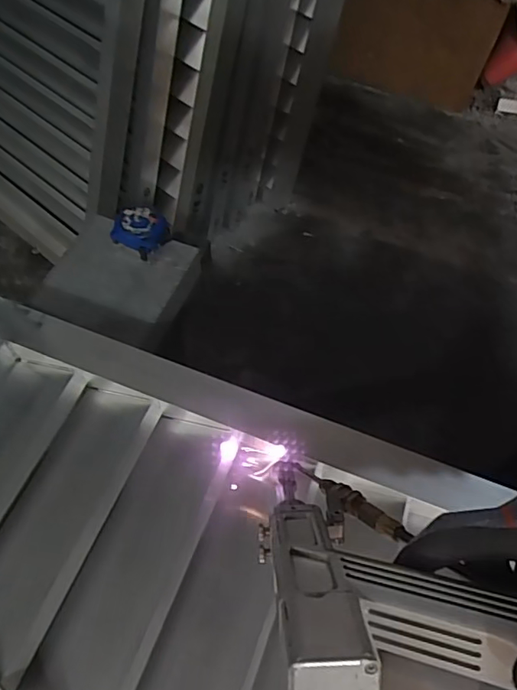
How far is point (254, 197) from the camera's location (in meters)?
1.539

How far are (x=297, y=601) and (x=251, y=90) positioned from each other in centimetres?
126.3

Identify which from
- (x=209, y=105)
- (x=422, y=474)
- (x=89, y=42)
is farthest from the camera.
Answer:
(x=209, y=105)

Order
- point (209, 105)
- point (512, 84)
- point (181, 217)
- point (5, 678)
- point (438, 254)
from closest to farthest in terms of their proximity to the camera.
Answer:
point (5, 678)
point (209, 105)
point (181, 217)
point (438, 254)
point (512, 84)

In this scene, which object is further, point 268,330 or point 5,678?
point 268,330

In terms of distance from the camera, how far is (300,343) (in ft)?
4.440

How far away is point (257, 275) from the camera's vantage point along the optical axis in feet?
4.740

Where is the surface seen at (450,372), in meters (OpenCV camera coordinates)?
(0.472, 0.069, 1.303)

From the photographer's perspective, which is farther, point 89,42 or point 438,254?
point 438,254

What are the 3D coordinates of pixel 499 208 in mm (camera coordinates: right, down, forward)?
(714, -405, 1576)

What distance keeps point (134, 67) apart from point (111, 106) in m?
0.093

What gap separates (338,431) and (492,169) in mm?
1504

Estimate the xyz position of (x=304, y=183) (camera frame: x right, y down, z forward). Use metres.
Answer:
(0.139, -0.485, 1.592)

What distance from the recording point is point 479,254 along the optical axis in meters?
1.494

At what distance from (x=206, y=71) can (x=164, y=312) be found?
2.505 ft

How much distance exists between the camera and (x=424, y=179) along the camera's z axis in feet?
5.353

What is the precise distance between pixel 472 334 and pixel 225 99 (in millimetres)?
838

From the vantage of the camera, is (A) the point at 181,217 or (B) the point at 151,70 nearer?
(B) the point at 151,70

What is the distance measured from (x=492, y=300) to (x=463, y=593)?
129.5 centimetres

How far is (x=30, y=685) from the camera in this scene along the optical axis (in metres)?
0.393

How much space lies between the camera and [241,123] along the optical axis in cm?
131.5

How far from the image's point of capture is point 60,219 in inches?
52.35

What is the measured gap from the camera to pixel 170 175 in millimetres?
1298
